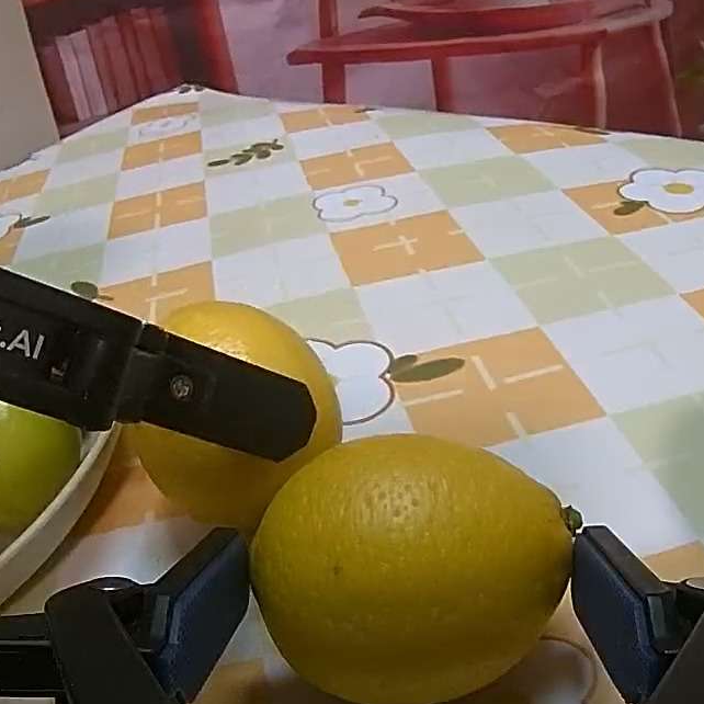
(1) Suppose the robot spins its wrist half a turn around the camera's viewing axis. Would the pale green round fruit at x=0, y=461 then appear left or right of the lemon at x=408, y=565?
Solution: right
(2) By the rule that equal-sized things look smaller with distance, which of two equal-sized objects at these positions would seem largest, the lemon or the pale green round fruit at x=0, y=461?
Solution: the lemon
(3) Tap the lemon on its right side, camera view. Does the lemon end up closer or farther, relative to the pale green round fruit at x=0, y=461?
Solution: closer
(4) With depth measured from the camera, does `depth(the pale green round fruit at x=0, y=461) > depth(the lemon)` hold?
Solution: yes
